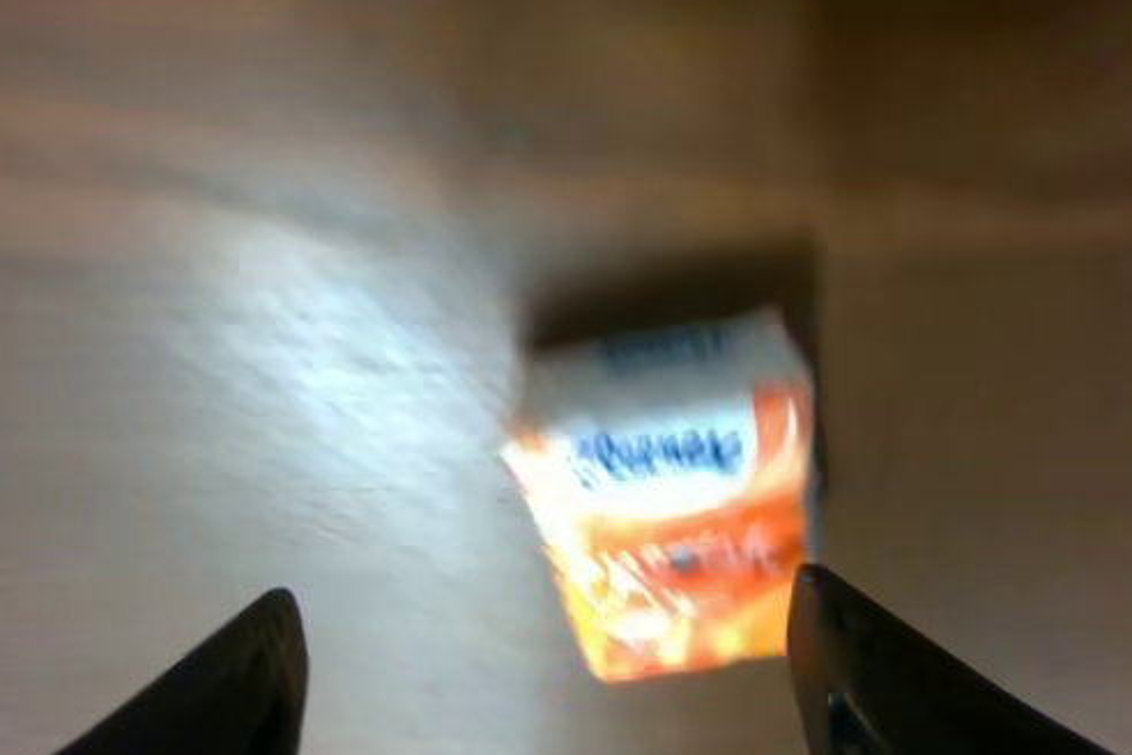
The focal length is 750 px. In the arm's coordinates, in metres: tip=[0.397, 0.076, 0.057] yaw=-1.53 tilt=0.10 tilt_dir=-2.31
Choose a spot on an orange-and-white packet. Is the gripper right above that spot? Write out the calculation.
Orange-and-white packet: at (659, 443)
Spot straight below the gripper: (504, 376)
Offset right in the image ≈ 0.027 m
Offset up in the image ≈ 0.000 m
Image right, in the arm's axes = (cos(yaw), sin(yaw)) = (cos(-1.53), sin(-1.53)) = (0.041, -0.999)
Image up, in the arm's axes = (-sin(yaw), cos(yaw)) = (0.999, 0.041)
Move = offset right × image right + offset up × image up = 0.027 × (0.041, -0.999) + 0.000 × (0.999, 0.041) = (0.001, -0.027) m
Target = tip + move = (0.397, 0.076) + (0.001, -0.027) = (0.398, 0.049) m
Length of the move = √(0.001² + (-0.027)²) = 0.027 m
Lined up (within 0.02 m)? 0.027 ≥ 0.02, so no
